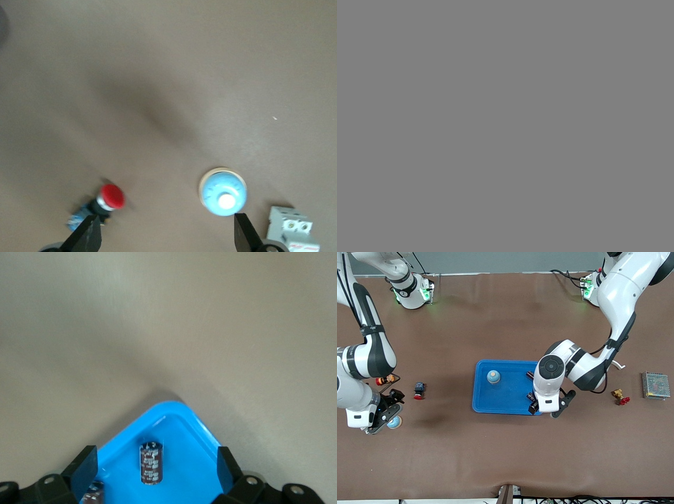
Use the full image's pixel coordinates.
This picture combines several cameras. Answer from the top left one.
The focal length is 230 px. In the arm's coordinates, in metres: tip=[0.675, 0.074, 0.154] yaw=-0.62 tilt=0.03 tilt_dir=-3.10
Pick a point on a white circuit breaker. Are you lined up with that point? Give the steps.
White circuit breaker: at (292, 229)
Spot straight below the gripper: (176, 162)
Offset right in the picture ≈ 0.144 m
Offset up in the picture ≈ -0.074 m
Picture right, in the arm's axes = (cos(yaw), sin(yaw)) = (cos(-0.62), sin(-0.62)) = (0.814, -0.581)
Picture up, in the arm's axes = (-sin(yaw), cos(yaw)) = (0.581, 0.814)
Move = offset right * picture right + offset up * picture up = 0.144 * (0.814, -0.581) + (-0.074) * (0.581, 0.814) = (0.074, -0.144) m
Goal = tip + move = (0.675, 0.074) + (0.074, -0.144) = (0.749, -0.070) m
Distance to move = sqrt(0.074^2 + (-0.144)^2) = 0.162 m
Lined up (within 0.02 m)? 0.162 >= 0.02, so no
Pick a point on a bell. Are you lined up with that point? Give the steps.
Bell: at (222, 193)
Spot straight below the gripper: (176, 162)
Offset right in the picture ≈ 0.059 m
Offset up in the picture ≈ -0.029 m
Picture right, in the arm's axes = (cos(yaw), sin(yaw)) = (cos(-0.62), sin(-0.62)) = (0.814, -0.581)
Picture up, in the arm's axes = (-sin(yaw), cos(yaw)) = (0.581, 0.814)
Move = offset right * picture right + offset up * picture up = 0.059 * (0.814, -0.581) + (-0.029) * (0.581, 0.814) = (0.031, -0.058) m
Goal = tip + move = (0.675, 0.074) + (0.031, -0.058) = (0.706, 0.016) m
Distance to move = sqrt(0.031^2 + (-0.058)^2) = 0.066 m
Lined up (within 0.02 m)? 0.066 >= 0.02, so no
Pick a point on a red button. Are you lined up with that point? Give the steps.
Red button: at (105, 198)
Spot straight below the gripper: (176, 162)
Offset right in the picture ≈ -0.091 m
Offset up in the picture ≈ -0.039 m
Picture right, in the arm's axes = (cos(yaw), sin(yaw)) = (cos(-0.62), sin(-0.62)) = (0.814, -0.581)
Picture up, in the arm's axes = (-sin(yaw), cos(yaw)) = (0.581, 0.814)
Move = offset right * picture right + offset up * picture up = -0.091 * (0.814, -0.581) + (-0.039) * (0.581, 0.814) = (-0.097, 0.021) m
Goal = tip + move = (0.675, 0.074) + (-0.097, 0.021) = (0.578, 0.095) m
Distance to move = sqrt((-0.097)^2 + 0.021^2) = 0.099 m
Lined up (within 0.02 m)? 0.099 >= 0.02, so no
